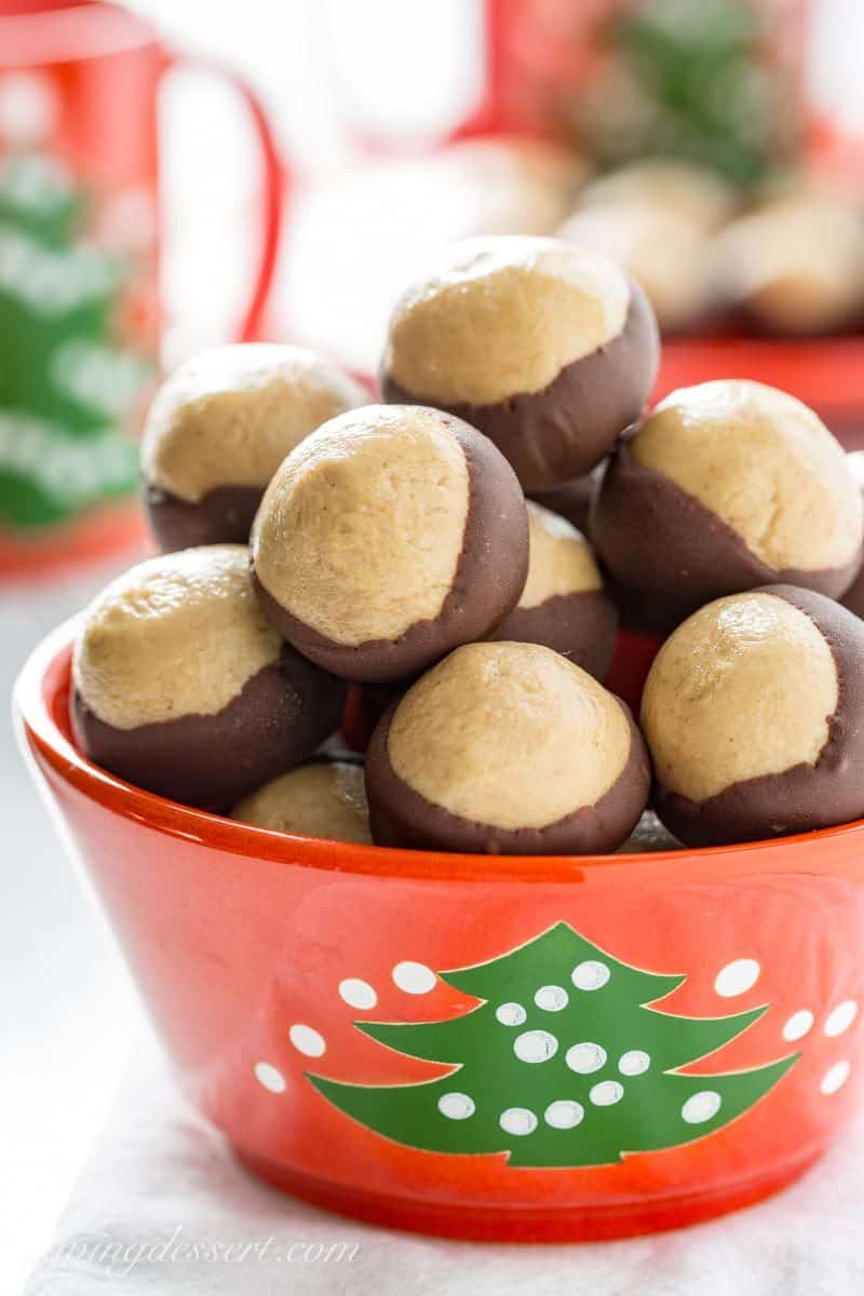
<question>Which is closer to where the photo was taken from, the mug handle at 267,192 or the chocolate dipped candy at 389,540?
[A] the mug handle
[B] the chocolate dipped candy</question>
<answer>[B]</answer>
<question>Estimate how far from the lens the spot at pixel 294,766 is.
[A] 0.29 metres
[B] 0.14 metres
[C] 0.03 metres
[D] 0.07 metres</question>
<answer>[A]</answer>
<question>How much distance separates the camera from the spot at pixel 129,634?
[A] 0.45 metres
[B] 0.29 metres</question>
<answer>[B]</answer>
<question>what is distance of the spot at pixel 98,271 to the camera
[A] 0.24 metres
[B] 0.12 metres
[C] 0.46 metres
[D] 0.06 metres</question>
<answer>[C]</answer>
